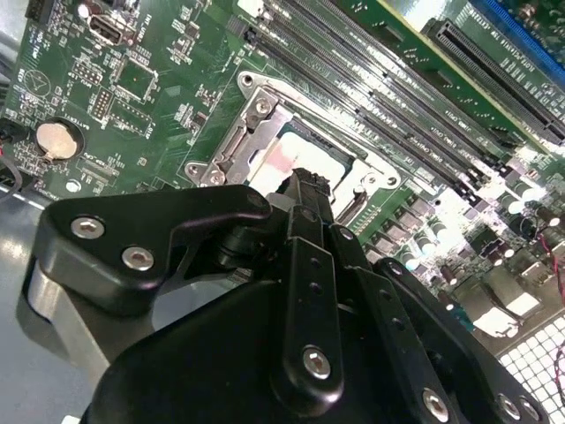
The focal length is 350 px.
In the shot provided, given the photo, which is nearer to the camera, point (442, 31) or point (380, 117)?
point (442, 31)

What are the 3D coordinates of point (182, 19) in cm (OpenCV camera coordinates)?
(-4.4, -8.6, 15.6)

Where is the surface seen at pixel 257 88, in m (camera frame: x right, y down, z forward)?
(-0.011, -0.057, 0.166)

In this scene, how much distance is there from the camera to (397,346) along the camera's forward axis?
7.5 centimetres

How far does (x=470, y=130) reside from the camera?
0.579 ft

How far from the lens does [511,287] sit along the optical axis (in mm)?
206

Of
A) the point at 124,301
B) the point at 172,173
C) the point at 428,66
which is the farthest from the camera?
the point at 172,173

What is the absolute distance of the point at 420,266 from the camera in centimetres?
22.3

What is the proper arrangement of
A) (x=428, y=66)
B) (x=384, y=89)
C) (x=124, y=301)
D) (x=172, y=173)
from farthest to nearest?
(x=172, y=173)
(x=384, y=89)
(x=428, y=66)
(x=124, y=301)

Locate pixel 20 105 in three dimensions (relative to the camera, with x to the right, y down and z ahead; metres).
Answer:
(-0.131, -0.053, 0.175)

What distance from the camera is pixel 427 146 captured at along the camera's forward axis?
18.3cm

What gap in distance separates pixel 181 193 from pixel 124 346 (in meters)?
0.044

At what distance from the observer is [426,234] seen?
0.211 m

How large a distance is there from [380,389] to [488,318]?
0.172 meters

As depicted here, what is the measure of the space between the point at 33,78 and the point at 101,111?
0.110ft

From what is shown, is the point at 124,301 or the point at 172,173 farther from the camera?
the point at 172,173

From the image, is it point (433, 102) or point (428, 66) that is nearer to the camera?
point (428, 66)

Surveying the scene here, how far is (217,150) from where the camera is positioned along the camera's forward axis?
0.181 meters

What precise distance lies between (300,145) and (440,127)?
0.071 meters

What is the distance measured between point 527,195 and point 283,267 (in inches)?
6.65

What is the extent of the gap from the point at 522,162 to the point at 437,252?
72mm

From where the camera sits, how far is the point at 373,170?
0.611ft

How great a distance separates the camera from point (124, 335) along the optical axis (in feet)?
0.213
